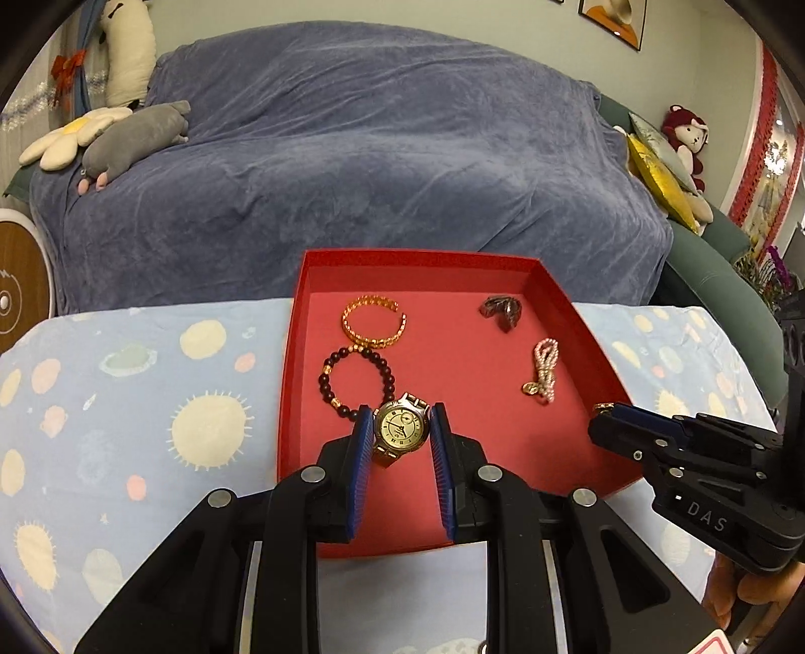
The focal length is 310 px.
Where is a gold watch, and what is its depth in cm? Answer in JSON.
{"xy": [401, 421], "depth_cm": 11.9}
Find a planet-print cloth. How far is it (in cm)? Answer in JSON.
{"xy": [171, 407], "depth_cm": 18.8}
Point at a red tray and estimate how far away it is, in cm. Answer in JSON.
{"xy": [454, 357], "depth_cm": 26.3}
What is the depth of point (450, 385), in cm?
24.3
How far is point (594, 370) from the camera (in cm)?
22.8
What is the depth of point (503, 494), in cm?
6.8
